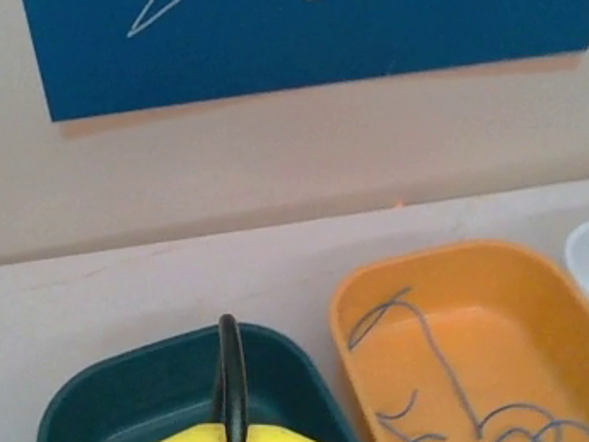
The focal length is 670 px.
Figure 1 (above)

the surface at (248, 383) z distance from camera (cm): 44.3
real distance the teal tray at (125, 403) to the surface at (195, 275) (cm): 13.8
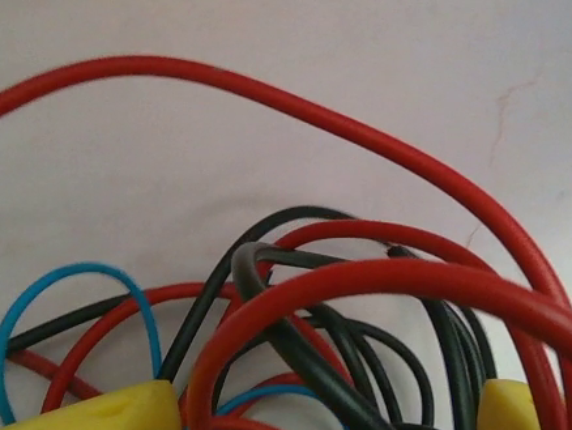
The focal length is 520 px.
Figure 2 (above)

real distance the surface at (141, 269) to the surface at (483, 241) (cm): 10.3
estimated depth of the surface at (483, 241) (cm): 15.9
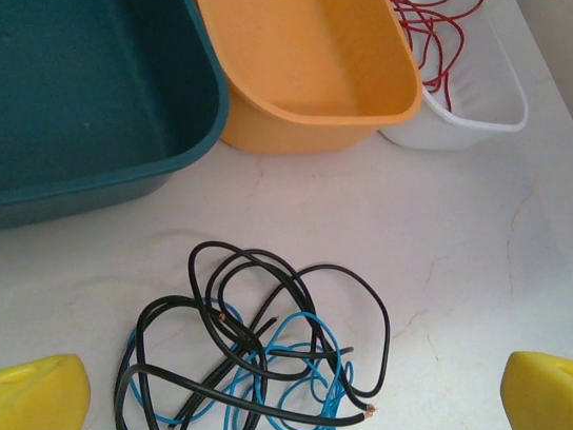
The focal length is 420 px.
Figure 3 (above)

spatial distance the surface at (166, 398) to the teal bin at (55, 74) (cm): 19.1
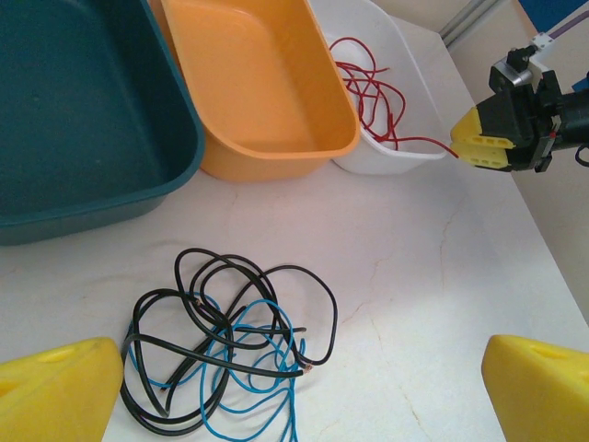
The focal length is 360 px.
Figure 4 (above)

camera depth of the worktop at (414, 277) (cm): 40.4
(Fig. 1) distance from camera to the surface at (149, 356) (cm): 40.2
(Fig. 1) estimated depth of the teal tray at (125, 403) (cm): 41.3
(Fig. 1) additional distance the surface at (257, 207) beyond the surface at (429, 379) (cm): 9.8
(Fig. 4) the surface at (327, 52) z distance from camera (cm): 36.9
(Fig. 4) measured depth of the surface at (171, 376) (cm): 23.9
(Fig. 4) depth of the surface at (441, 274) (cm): 42.9
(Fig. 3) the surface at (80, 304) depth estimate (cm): 20.4
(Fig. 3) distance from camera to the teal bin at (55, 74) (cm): 23.7
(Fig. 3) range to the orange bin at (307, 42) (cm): 35.5
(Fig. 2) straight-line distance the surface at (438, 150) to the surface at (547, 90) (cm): 6.4
